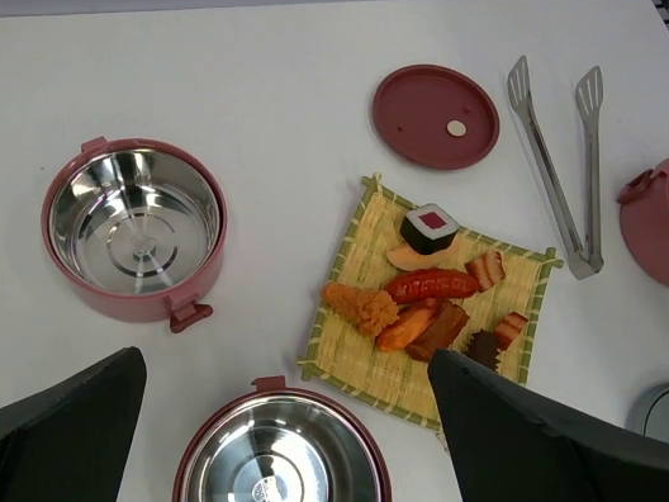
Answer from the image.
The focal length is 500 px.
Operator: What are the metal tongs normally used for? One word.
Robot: Gripping
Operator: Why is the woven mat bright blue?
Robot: The woven mat isn't blue; it is yellow with green edging.
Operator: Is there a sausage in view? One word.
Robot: Yes
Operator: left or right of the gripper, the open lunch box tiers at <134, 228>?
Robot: Left.
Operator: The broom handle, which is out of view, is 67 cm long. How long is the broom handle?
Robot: 67 cm
